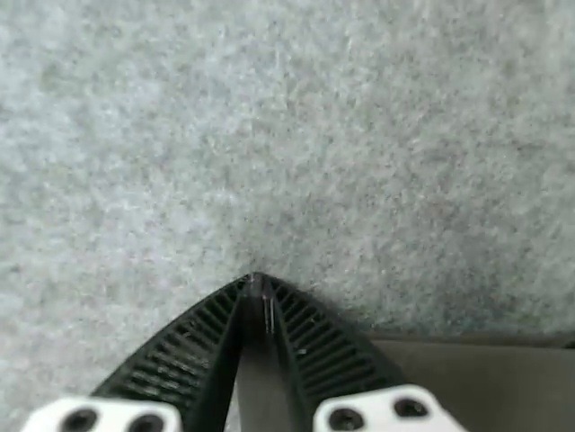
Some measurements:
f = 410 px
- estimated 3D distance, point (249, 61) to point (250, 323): 70 mm
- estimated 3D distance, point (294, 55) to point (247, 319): 71 mm
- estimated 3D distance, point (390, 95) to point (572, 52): 48 mm
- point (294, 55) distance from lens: 104 mm
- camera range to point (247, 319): 112 mm
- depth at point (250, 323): 113 mm
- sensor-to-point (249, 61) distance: 104 mm
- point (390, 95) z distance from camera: 107 mm
